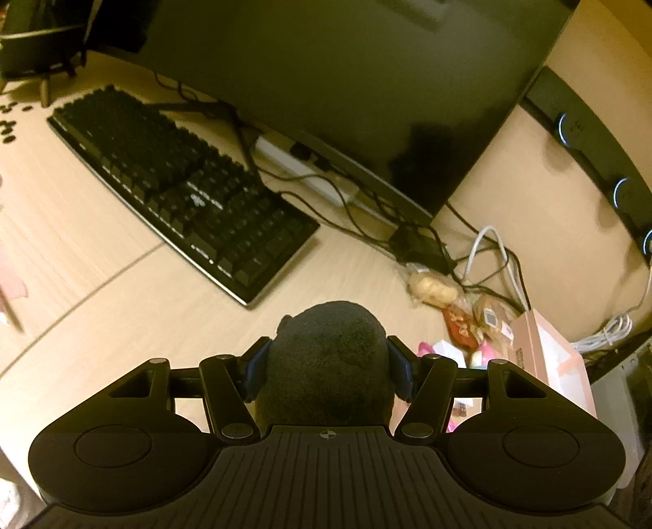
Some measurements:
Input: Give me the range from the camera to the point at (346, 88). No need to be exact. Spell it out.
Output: eleven inches
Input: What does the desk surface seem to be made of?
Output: Light wood or wood-effect laminate.
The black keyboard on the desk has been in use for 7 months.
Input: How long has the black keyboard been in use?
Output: The black keyboard has been in use for 7 months.
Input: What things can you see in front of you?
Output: I can see a black keyboard, a monitor, cables, a power strip, small wrapped packets, an open pink box and a rounded dark grey object between my gripper's fingers.
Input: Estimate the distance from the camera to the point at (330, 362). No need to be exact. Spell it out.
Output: four inches
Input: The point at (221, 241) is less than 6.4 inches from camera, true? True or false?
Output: false
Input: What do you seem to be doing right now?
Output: Gripping a rounded dark grey object above a desk.
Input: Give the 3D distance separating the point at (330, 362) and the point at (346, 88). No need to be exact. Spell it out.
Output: eleven inches
